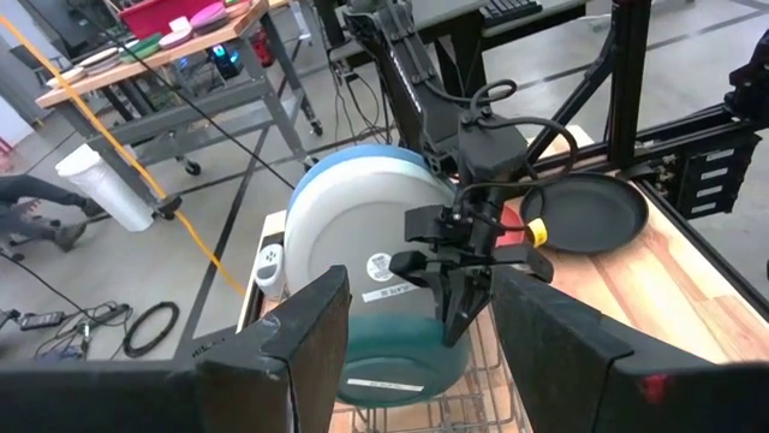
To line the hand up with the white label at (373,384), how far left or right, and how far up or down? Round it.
Adjust 0.03m to the left and 0.24m down.

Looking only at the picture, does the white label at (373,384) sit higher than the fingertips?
No.

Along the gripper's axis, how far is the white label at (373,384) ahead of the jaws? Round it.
The white label at (373,384): 0.23m.

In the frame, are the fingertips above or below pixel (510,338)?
In the frame, the fingertips are above pixel (510,338).

